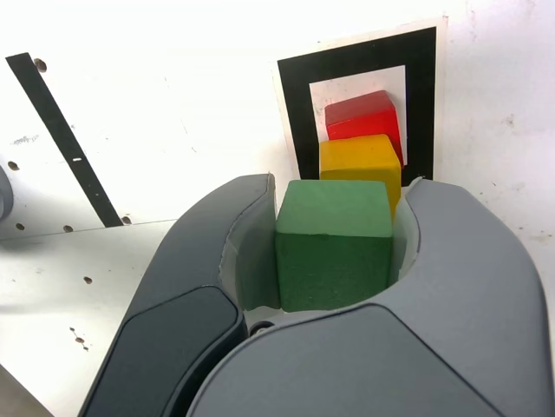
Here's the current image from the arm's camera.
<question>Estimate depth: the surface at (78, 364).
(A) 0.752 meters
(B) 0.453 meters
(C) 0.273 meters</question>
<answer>(B) 0.453 meters</answer>
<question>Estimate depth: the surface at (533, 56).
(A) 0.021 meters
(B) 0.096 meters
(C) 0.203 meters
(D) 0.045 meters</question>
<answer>(C) 0.203 meters</answer>
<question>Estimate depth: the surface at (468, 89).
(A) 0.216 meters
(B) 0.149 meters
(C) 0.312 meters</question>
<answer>(A) 0.216 meters</answer>
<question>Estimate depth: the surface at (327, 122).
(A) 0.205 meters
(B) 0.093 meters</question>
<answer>(A) 0.205 meters</answer>
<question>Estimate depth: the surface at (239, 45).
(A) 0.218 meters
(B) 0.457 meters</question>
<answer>(A) 0.218 meters</answer>
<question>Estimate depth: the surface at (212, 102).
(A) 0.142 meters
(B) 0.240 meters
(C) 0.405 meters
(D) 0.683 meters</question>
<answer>(B) 0.240 meters</answer>
